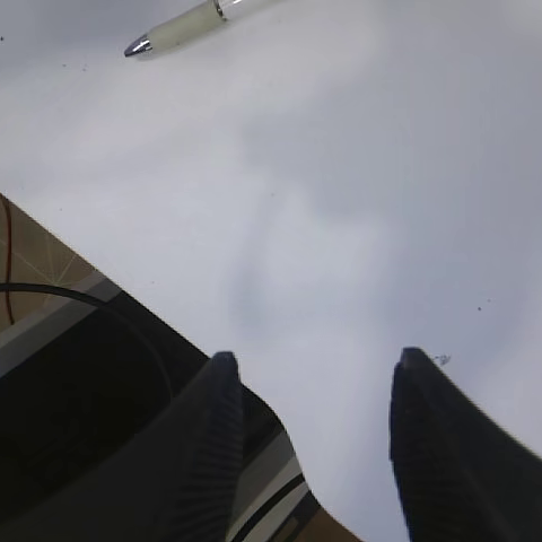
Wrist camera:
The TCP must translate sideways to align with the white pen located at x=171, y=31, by 6.7 cm left.
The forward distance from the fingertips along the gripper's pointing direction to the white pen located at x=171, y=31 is 20.3 cm.
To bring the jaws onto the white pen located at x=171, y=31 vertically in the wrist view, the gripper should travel 5.7 cm up.
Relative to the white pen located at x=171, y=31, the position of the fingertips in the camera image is lower.
